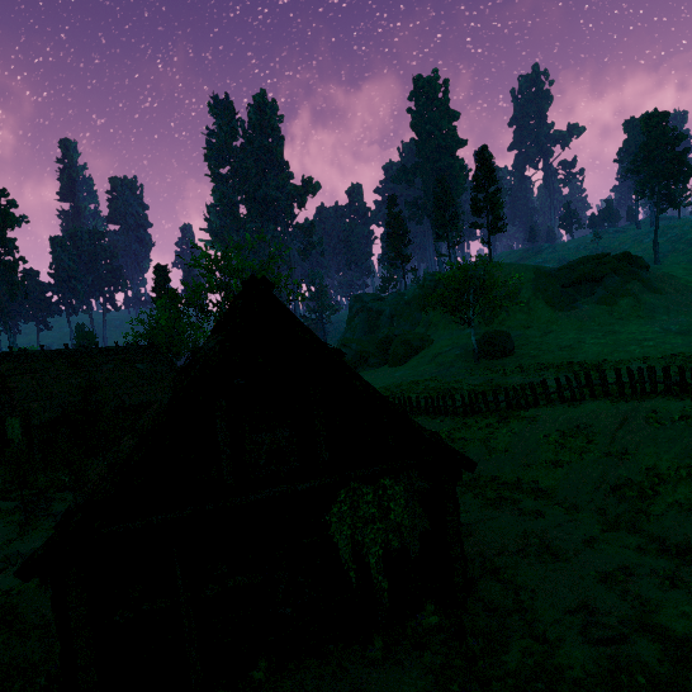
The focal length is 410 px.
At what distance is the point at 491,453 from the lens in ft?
62.7

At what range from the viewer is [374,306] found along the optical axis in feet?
225

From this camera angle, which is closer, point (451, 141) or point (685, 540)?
point (685, 540)

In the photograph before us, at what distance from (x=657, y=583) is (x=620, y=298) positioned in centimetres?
4426

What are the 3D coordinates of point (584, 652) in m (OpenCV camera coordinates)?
(4.64, 5.96, 7.76)

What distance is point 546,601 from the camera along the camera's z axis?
9332mm

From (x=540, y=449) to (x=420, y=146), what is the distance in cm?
7727

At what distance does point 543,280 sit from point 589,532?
4550 cm

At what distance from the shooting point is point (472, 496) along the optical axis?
1591 cm

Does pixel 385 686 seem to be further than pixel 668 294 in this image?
No

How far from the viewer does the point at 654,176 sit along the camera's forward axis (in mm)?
69388

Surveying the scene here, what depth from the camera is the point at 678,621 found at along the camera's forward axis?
8.32 meters

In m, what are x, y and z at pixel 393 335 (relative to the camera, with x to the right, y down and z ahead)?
(6.39, -1.34, 55.17)

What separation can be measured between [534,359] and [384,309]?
31141mm

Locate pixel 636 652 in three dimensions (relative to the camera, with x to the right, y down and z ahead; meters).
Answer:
(5.54, 5.85, 7.65)

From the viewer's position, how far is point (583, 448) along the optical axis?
16129mm

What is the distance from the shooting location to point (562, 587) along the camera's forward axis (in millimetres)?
9788

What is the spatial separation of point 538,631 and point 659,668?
199cm

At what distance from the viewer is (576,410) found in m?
18.2

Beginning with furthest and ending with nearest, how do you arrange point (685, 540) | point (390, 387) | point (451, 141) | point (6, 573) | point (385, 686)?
point (451, 141) → point (390, 387) → point (6, 573) → point (685, 540) → point (385, 686)

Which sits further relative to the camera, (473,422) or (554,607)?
(473,422)

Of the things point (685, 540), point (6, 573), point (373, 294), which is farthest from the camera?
point (373, 294)

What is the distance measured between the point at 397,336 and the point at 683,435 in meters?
41.7
